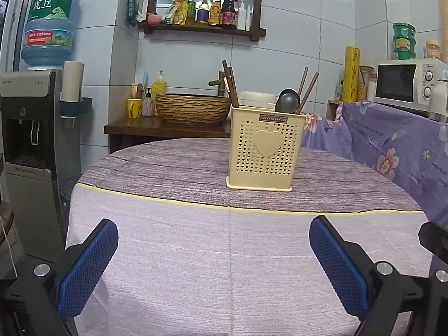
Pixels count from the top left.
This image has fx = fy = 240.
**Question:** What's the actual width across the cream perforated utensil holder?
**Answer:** approximately 131 millimetres

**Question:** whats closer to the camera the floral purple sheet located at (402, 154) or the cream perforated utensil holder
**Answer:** the cream perforated utensil holder

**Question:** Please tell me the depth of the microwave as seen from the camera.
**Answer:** approximately 828 millimetres

